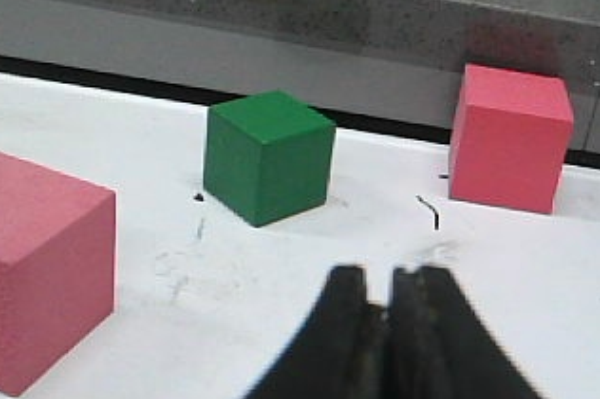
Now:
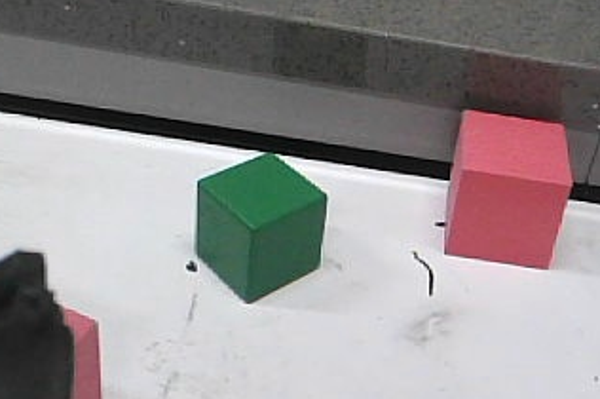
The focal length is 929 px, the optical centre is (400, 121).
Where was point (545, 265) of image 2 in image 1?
[548, 210]
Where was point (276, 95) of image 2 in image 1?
[281, 56]
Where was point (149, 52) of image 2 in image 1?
[158, 10]
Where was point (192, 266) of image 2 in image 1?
[200, 197]
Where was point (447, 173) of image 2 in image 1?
[448, 135]
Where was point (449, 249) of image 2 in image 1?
[453, 195]
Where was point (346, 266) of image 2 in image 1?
[352, 204]
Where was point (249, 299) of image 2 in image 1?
[257, 224]
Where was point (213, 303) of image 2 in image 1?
[221, 226]
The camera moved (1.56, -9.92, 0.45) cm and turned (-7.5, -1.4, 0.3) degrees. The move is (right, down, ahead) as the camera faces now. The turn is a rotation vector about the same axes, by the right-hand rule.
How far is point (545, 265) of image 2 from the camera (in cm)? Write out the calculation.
In image 1: (548, 210)
Lens distortion: small
Without the rotation = (548, 210) rotated by (7.5, 1.4, -0.3) degrees = (571, 87)
Shift in y = 87 - 265 = -178 px
Pixels from centre = 87 - 121 = -34 px
Depth = (focal length * move down - pixels from centre * move ahead) / shift = (929 * (-9.92) - (-34) * 0.45) / (-178) = (-9215.68 - (-15.3)) / (-178) = -9200.38 / (-178) = 51.7 cm
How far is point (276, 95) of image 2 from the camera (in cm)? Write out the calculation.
In image 1: (281, 56)
Lens distortion: small
Without the rotation = (281, 56) rotated by (7.5, 1.4, -0.3) degrees = (301, -67)
Shift in y = -67 - 95 = -162 px
Pixels from centre = -67 - 121 = -188 px
Depth = (focal length * move down - pixels from centre * move ahead) / shift = (929 * (-9.92) - (-188) * 0.45) / (-162) = (-9215.68 - (-84.6)) / (-162) = -9131.08 / (-162) = 56.4 cm
